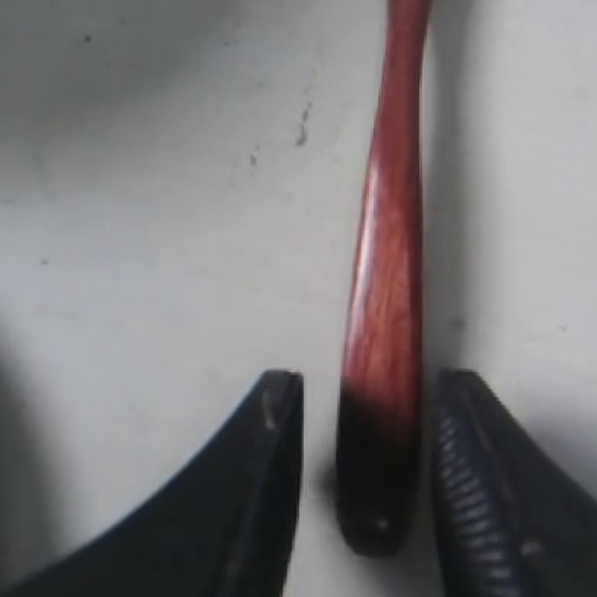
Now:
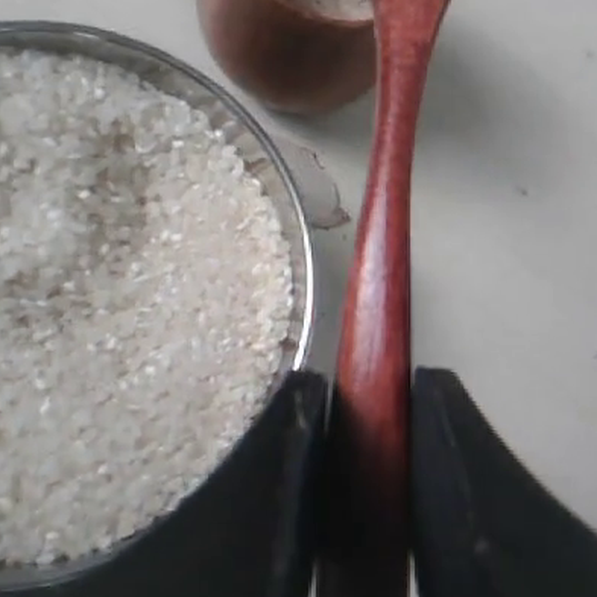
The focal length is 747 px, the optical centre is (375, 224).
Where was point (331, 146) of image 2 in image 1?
out of view
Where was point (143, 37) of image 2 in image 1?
out of view
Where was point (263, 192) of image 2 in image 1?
out of view
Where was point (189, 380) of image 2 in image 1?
out of view
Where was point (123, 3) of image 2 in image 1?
out of view
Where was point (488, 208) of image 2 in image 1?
out of view
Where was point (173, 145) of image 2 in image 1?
out of view
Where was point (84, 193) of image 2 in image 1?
out of view
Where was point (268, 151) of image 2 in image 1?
out of view
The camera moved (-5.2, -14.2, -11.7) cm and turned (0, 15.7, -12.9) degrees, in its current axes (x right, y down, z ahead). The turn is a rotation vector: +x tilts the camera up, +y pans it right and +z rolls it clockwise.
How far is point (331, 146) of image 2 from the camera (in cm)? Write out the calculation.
Same point in image 1: out of view, so can't triangulate
Estimated depth ~ 28.6 cm
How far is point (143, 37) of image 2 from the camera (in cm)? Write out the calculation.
Same point in image 1: out of view, so can't triangulate
Estimated depth ~ 27.5 cm
